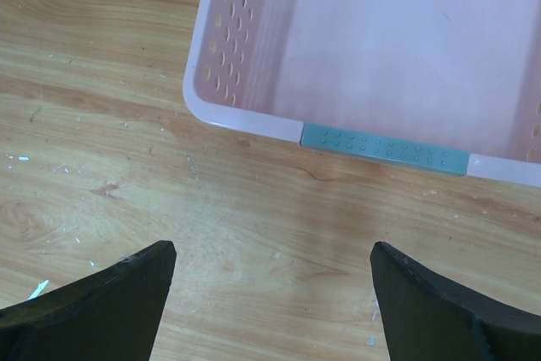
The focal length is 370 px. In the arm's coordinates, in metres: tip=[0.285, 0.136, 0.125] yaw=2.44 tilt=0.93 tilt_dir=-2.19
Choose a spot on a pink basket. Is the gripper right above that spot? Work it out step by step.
Pink basket: pixel (459, 87)
Where the gripper would land: (295, 240)
Error right in the image: about 0.112 m
Error up in the image: about 0.106 m
Image right, in the arm's axes = (cos(yaw), sin(yaw)) = (cos(2.44), sin(2.44)) = (-0.764, 0.645)
Image up, in the arm's axes = (-sin(yaw), cos(yaw)) = (-0.645, -0.764)
Move = error right * image right + error up * image up = 0.112 * (-0.764, 0.645) + 0.106 * (-0.645, -0.764) = (-0.154, -0.009) m
Target = tip + move = (0.285, 0.136) + (-0.154, -0.009) = (0.131, 0.127) m
Distance to move = sqrt((-0.154)^2 + (-0.009)^2) = 0.154 m
Lined up (within 0.02 m)? 0.154 >= 0.02, so no
